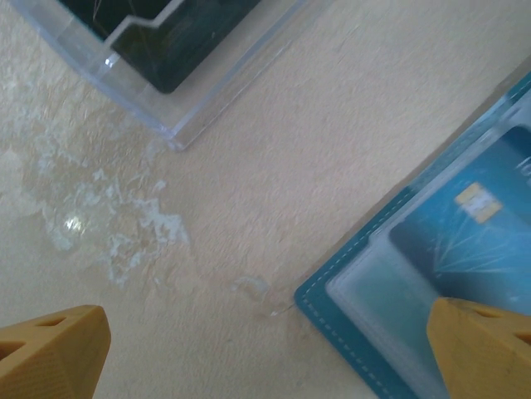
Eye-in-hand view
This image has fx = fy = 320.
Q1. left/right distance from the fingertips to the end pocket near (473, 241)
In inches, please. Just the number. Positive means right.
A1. 2.6

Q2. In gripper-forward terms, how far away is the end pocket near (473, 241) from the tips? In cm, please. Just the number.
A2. 1.7

